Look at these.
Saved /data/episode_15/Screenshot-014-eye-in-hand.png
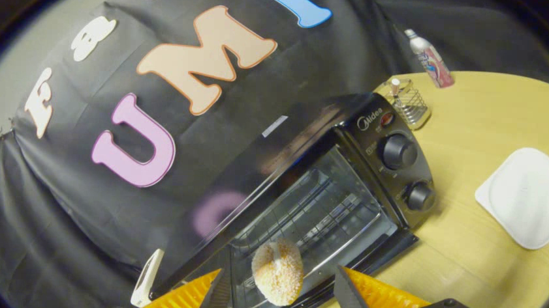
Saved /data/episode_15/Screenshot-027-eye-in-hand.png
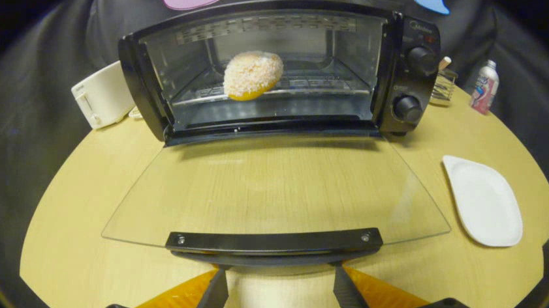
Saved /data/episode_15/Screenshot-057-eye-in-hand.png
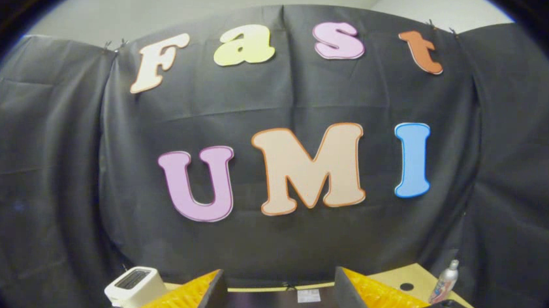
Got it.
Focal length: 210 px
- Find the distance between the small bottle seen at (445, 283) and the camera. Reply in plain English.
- Its depth is about 35.9 cm.
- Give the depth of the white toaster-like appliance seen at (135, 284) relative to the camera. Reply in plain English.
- About 41.3 cm from the camera.
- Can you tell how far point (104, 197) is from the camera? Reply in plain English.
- Point (104, 197) sits about 71.0 cm away.
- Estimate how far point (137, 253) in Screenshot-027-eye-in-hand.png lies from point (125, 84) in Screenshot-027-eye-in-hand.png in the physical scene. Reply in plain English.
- Best guess: 46.2 cm.
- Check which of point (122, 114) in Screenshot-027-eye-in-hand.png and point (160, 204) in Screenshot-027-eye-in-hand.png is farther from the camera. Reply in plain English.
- point (122, 114) in Screenshot-027-eye-in-hand.png
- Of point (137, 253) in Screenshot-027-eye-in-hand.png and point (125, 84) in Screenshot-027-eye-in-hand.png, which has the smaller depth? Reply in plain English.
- Point (137, 253) in Screenshot-027-eye-in-hand.png is nearer.
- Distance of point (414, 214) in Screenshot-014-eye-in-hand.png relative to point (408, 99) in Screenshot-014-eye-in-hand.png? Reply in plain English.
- My estimate is 31.6 cm.
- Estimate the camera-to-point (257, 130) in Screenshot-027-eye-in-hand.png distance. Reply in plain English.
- I'd estimate 24.5 cm.
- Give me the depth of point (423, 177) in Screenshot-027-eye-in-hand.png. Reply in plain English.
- Its depth is about 21.3 cm.
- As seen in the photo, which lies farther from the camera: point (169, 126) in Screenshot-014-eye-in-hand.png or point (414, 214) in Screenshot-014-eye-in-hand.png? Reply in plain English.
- Probably point (169, 126) in Screenshot-014-eye-in-hand.png.
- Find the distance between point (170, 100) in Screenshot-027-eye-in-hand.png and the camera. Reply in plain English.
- It's roughly 23.7 cm from the lens.
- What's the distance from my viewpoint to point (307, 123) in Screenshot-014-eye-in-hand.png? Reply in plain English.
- It's roughly 21.5 cm from the lens.
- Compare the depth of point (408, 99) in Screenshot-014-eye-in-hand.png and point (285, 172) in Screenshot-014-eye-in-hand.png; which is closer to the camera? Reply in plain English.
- Point (285, 172) in Screenshot-014-eye-in-hand.png is nearer the lens.
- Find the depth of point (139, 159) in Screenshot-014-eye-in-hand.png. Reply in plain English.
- Its depth is about 60.0 cm.
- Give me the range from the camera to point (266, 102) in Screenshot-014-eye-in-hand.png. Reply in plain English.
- Roughly 62.2 cm from the viewpoint.
